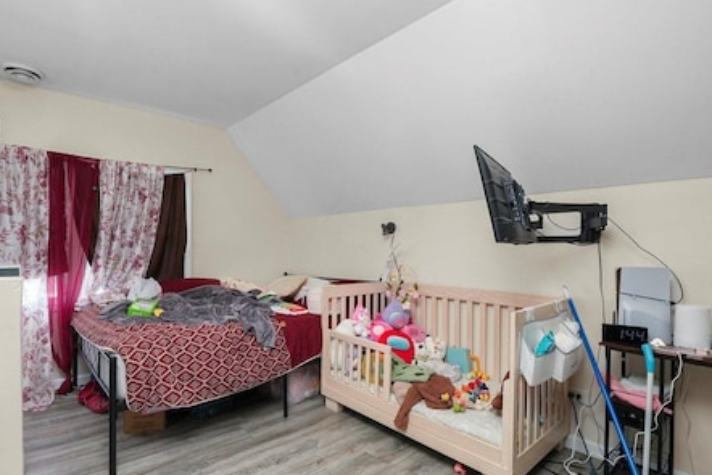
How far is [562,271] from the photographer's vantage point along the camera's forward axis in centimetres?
248

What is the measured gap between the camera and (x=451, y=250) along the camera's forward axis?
306 cm

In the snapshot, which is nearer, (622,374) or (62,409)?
(622,374)

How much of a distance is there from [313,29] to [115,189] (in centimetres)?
231

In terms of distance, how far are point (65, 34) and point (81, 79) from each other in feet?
2.32

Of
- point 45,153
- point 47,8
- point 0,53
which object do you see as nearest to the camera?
point 47,8

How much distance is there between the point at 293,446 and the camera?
226 centimetres

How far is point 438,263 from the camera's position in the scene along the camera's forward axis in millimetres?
3137

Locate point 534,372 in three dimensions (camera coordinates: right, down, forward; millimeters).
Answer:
(807, 626, 1791)

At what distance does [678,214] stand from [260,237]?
3.65 meters

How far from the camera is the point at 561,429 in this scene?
2.31 m

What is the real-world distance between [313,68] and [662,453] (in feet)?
10.2

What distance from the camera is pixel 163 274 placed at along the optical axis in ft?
11.7

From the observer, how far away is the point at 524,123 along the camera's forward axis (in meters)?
2.36

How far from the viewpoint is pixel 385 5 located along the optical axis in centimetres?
205

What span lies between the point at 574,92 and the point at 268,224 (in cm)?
332

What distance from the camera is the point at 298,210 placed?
443 cm

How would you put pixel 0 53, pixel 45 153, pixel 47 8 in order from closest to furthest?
pixel 47 8, pixel 0 53, pixel 45 153

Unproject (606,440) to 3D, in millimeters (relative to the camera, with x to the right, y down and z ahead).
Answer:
(1302, 1072, 2068)

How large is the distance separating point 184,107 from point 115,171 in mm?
859

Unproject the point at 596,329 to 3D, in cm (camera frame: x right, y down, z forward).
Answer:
(141, 55, 234)

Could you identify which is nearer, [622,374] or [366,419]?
[622,374]

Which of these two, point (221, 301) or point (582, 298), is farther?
point (221, 301)
